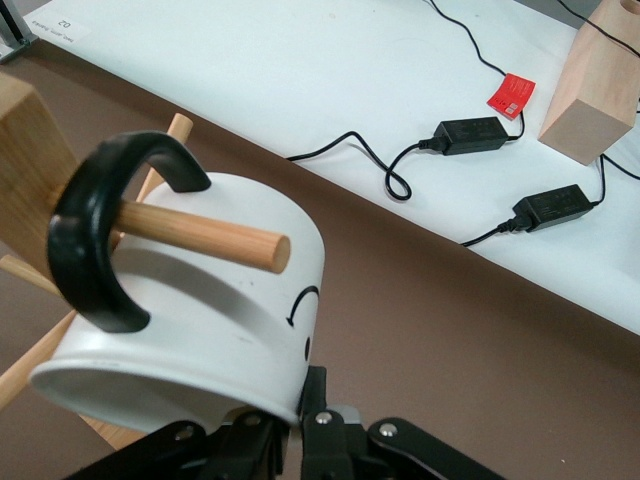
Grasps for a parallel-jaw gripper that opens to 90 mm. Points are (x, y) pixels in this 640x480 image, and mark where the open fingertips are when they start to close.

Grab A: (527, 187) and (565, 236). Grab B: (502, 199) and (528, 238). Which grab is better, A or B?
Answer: A

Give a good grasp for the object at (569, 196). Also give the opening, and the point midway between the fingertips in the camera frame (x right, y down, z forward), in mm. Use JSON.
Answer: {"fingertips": [[533, 192], [558, 230]], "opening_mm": 67, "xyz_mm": [325, -48, 563]}

